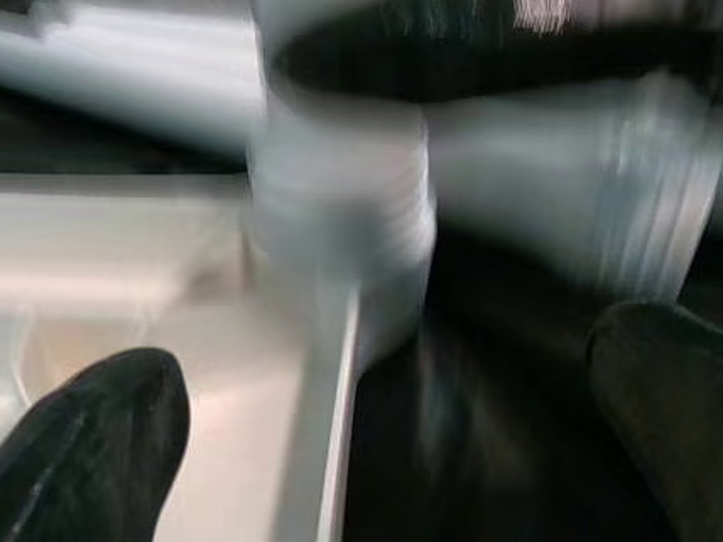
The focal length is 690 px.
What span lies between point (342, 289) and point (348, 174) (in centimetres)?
3.7

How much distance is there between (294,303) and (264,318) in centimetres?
1.1

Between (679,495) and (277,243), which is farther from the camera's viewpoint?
(277,243)

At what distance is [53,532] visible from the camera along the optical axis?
2.38 inches

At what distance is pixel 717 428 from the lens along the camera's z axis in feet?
0.25

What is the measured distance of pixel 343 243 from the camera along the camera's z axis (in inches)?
7.83

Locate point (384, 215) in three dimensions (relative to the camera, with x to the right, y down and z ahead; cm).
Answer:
(0.7, -1.6, 19.6)

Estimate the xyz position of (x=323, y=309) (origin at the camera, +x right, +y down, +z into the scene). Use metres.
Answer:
(-0.011, 0.012, 0.210)

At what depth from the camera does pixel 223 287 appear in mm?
227

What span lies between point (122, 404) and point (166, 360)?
0.059 feet

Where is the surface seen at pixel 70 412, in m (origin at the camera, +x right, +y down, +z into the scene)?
(-0.031, 0.015, 0.072)

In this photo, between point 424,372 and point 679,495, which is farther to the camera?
point 424,372

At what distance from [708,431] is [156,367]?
68 millimetres

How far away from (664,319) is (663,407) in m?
0.01

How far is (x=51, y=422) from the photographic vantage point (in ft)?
0.23

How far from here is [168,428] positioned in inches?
3.70

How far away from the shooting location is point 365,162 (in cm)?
18.5

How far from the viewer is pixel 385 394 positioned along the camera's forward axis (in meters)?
0.22

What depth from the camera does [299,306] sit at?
21.4 cm

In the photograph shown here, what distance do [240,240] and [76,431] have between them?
176 mm
